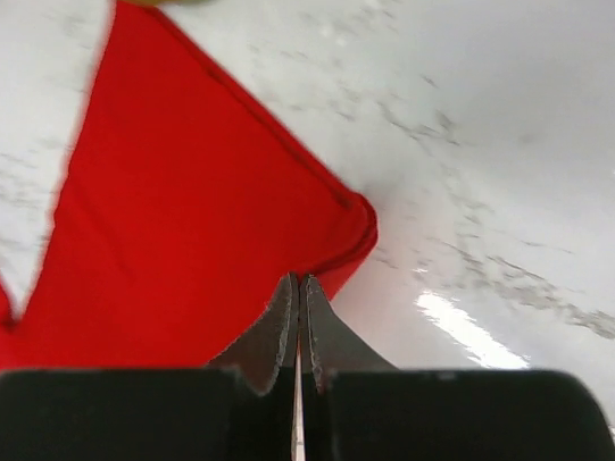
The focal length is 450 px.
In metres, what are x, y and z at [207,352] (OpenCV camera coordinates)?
(-0.076, 0.093, 0.337)

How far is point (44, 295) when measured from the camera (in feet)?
1.454

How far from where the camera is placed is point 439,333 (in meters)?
0.242

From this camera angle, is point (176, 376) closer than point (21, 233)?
Yes

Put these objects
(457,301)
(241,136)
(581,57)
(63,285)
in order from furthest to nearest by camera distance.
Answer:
(63,285) → (241,136) → (457,301) → (581,57)

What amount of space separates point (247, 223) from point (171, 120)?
0.311ft

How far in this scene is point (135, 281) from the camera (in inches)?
14.38

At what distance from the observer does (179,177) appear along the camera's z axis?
1.050ft

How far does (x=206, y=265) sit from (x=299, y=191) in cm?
9.8

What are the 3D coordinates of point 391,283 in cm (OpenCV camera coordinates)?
(4.7, 3.0, 25.2)

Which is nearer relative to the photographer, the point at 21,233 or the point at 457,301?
the point at 457,301

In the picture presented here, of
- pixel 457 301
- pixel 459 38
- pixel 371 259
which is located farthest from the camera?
pixel 371 259

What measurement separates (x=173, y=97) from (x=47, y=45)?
0.162m

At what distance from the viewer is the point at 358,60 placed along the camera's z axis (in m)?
0.240

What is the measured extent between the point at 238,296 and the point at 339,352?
0.772 ft

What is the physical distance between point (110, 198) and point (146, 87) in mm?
98

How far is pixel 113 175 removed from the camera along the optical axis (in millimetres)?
357

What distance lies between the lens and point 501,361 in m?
0.228

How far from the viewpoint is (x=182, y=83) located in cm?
30.3

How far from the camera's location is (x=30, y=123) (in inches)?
16.17

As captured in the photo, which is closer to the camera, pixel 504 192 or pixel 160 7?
pixel 504 192

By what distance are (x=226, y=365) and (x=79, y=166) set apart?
36.0 centimetres

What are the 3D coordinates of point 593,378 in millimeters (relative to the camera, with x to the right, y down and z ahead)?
(135, 70, 208)
